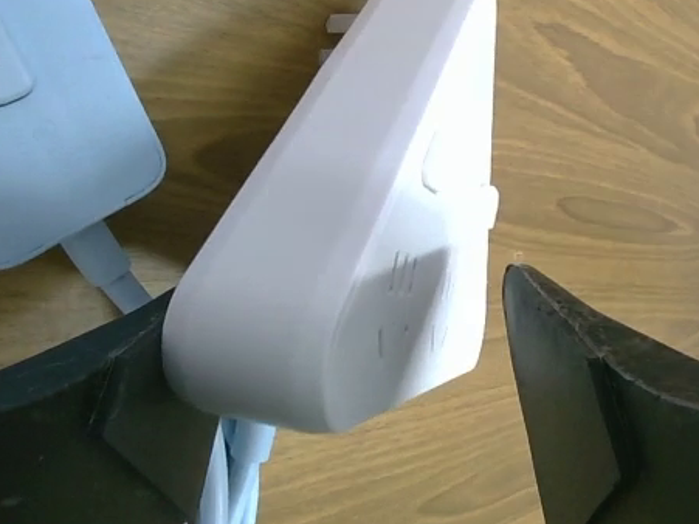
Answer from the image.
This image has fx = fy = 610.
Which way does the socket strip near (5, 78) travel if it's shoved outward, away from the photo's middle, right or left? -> left
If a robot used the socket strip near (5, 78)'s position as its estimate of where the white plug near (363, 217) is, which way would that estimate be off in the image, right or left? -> left
